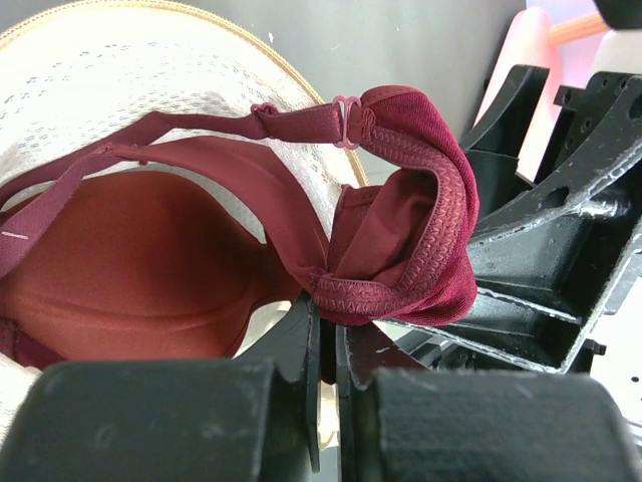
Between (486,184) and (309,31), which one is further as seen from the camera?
(309,31)

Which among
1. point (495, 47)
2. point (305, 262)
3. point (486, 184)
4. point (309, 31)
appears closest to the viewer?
point (305, 262)

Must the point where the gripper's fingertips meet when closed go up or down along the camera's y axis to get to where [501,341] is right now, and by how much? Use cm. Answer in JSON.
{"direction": "down", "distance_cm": 1.9}

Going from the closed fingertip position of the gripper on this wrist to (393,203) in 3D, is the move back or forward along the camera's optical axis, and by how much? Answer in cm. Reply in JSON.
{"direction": "back", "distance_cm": 4.2}

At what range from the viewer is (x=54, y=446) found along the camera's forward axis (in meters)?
0.030

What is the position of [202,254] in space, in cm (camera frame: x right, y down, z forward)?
(-7.0, 0.7, 22.0)

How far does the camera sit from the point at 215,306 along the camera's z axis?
211 mm

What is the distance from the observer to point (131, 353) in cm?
18.9

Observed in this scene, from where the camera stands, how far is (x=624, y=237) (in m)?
0.124

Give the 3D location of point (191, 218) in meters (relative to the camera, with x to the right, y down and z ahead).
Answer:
(-0.077, -0.013, 0.222)

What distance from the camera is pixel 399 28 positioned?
409 mm

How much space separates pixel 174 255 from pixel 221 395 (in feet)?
0.645

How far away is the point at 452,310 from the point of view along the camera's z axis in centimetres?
11.2

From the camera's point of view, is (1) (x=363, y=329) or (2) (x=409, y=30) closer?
(1) (x=363, y=329)

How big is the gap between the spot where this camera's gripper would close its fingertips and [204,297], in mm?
92

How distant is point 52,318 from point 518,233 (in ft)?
0.665

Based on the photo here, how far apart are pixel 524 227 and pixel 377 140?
5.9cm

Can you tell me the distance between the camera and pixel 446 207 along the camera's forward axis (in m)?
0.098

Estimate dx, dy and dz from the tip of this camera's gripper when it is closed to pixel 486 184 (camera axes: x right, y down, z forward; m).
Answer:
(0.081, -0.048, 0.050)

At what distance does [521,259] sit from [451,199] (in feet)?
0.196

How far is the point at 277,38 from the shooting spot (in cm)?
30.8

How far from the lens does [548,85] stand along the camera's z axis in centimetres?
60.9

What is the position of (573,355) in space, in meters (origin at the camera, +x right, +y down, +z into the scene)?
(0.089, 0.041, 0.140)

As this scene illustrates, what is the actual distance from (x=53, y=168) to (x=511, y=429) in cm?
19.4

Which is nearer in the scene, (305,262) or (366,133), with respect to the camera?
(366,133)

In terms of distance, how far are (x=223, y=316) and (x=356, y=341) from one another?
0.138 m

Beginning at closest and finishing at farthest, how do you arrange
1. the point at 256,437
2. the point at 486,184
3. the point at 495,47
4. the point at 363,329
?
the point at 256,437
the point at 363,329
the point at 486,184
the point at 495,47
